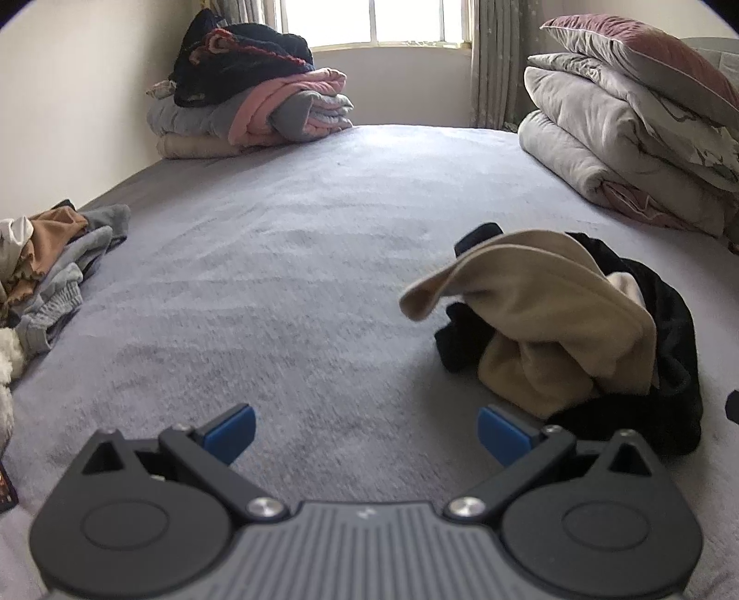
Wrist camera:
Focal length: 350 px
How far is the surface at (342, 197) from me, looking through this camera, in centimetres? Number only. 58.1
How far is the surface at (594, 452) from me, looking through this camera, in centimetres? Number only. 7.5
How far is the surface at (224, 98) from me, looking through this camera, in centimetres? Number only. 84.4
How far is the surface at (187, 451) from me, looking through this camera, in centimetres? Number only. 7.5
How far is the surface at (607, 290) from me, looking through this camera, in centimetres? Number only. 17.3
